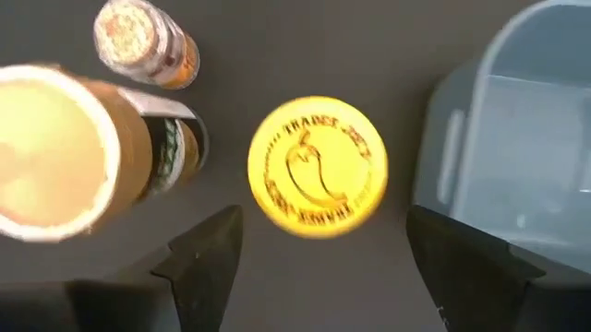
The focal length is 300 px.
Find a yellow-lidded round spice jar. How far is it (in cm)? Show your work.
Pixel: (317, 166)
Edges: (277, 108), (356, 226)
Apparent size = sqrt((356 - 277)^2 + (226 - 108)^2) = 142 px
Physical size ≈ 5.0 cm
Depth = focal length * physical size / apparent size = 300 * 5.0 / 142 = 10.6 cm
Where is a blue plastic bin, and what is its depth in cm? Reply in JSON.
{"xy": [503, 147], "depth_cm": 21.1}
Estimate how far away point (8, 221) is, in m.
0.102
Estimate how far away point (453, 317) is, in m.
0.078
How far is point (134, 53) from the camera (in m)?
0.146
